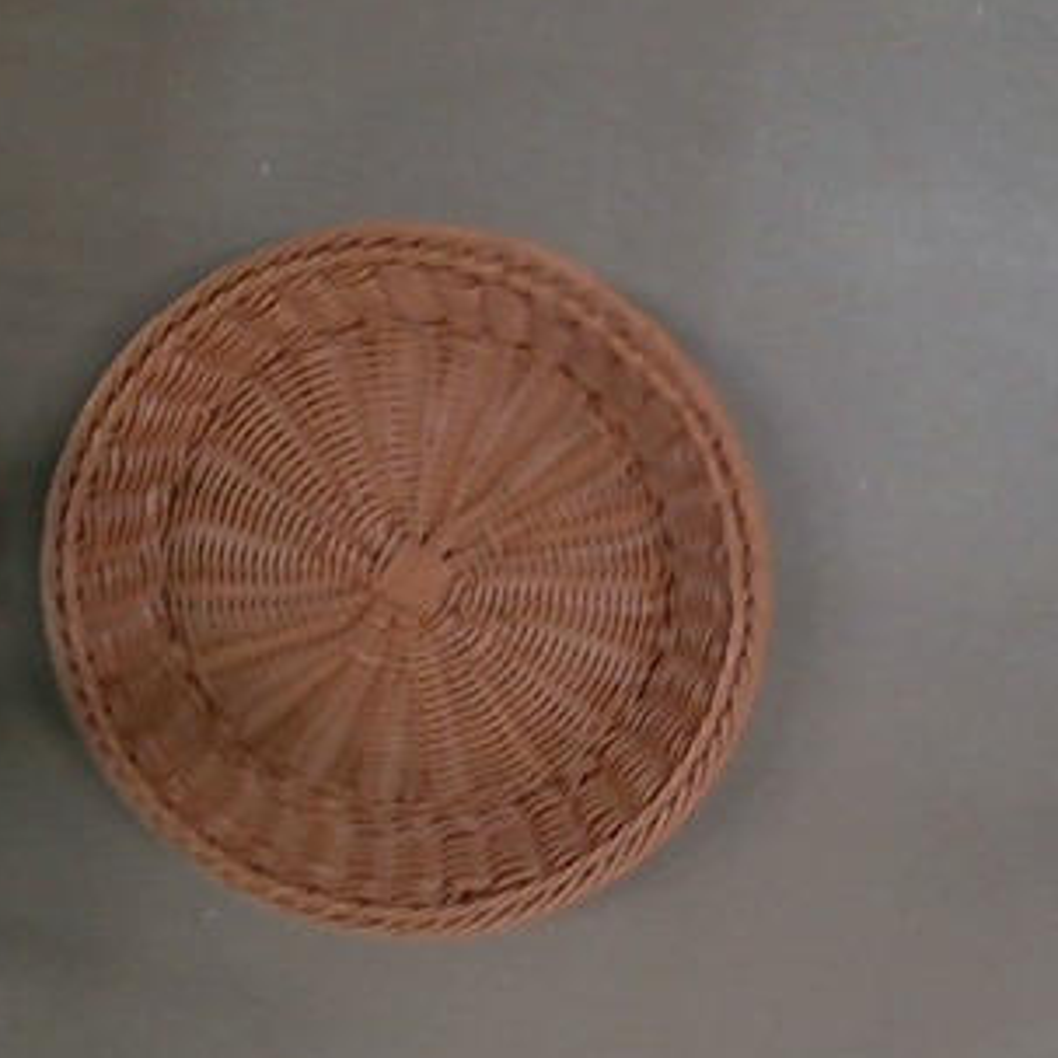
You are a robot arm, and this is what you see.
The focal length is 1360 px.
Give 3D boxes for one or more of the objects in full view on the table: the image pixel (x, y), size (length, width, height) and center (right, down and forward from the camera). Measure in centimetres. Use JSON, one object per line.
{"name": "round brown wicker basket", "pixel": [410, 581], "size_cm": [28.3, 28.2, 5.9], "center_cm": [-4.9, 2.3, 57.1]}

